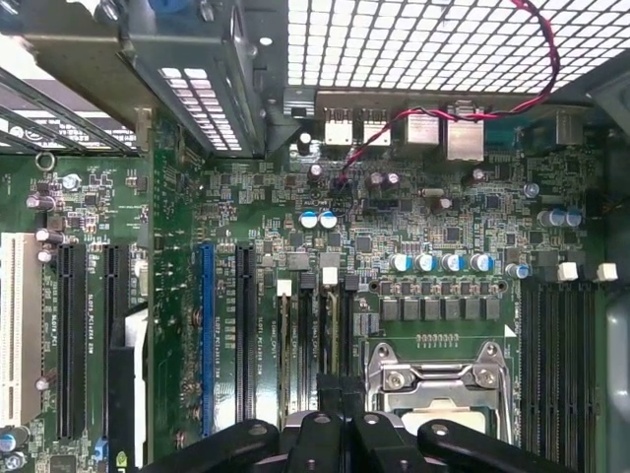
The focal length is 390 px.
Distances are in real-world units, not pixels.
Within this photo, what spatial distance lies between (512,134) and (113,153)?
0.646 feet

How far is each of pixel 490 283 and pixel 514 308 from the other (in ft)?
0.060

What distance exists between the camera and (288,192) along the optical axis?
0.193 m

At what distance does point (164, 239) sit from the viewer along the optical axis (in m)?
0.128

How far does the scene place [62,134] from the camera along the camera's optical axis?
0.159 m

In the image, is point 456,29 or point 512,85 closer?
point 456,29

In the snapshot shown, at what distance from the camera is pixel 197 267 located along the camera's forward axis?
0.170 meters

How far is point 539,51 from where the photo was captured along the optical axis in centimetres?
12.8

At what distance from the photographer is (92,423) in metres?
0.185

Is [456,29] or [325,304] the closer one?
[456,29]

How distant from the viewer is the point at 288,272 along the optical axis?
19.2 cm

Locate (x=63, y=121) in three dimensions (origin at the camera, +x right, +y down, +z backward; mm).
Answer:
(-93, -45, -144)

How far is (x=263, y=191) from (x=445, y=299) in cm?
10.5

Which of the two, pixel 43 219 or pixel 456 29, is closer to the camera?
pixel 456 29

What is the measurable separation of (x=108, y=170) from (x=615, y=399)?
0.920ft

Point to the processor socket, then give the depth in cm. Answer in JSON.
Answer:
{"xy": [443, 389], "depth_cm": 19.0}

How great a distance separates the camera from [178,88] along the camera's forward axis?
4.23 inches

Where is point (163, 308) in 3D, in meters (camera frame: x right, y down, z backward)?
(-0.049, 0.022, -0.128)
